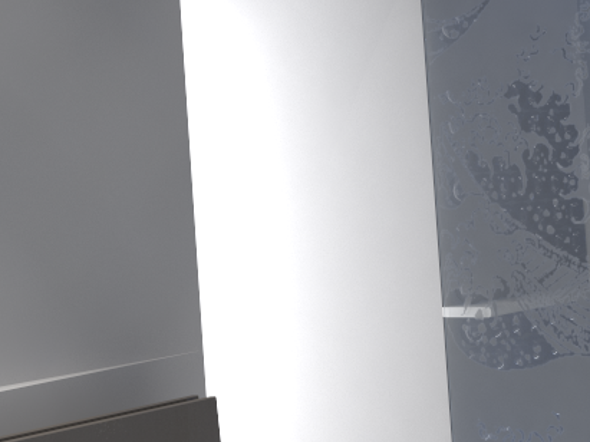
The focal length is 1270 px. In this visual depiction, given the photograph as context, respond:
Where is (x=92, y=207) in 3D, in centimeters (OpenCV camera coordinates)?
(-45, -3, 294)

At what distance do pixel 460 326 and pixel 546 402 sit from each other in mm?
357

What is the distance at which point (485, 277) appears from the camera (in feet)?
12.1

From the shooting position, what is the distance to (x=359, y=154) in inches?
159

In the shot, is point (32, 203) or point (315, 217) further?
point (315, 217)

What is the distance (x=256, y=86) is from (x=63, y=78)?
1509mm

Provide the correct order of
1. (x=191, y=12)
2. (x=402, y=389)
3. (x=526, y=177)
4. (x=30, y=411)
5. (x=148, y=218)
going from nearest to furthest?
(x=30, y=411)
(x=148, y=218)
(x=526, y=177)
(x=402, y=389)
(x=191, y=12)

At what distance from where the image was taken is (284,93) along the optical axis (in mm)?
4256

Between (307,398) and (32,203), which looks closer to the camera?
(32,203)

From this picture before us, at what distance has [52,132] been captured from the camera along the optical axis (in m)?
2.87

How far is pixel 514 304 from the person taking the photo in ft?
11.9

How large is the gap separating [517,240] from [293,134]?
3.15 feet

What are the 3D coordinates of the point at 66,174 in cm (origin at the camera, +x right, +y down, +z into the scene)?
(-50, -11, 289)

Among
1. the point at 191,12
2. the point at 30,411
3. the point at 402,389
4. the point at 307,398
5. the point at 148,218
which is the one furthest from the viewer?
the point at 191,12

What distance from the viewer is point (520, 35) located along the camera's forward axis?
357cm

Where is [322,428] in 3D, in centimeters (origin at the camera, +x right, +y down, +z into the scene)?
(9, 68, 422)

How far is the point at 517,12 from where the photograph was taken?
140 inches

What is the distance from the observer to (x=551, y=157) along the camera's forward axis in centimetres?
352

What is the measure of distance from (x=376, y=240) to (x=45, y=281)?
55.9 inches

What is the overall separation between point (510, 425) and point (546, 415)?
0.13 metres

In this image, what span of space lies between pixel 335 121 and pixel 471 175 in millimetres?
584

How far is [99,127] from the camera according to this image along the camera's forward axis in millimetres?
2963

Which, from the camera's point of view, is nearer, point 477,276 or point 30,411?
point 30,411
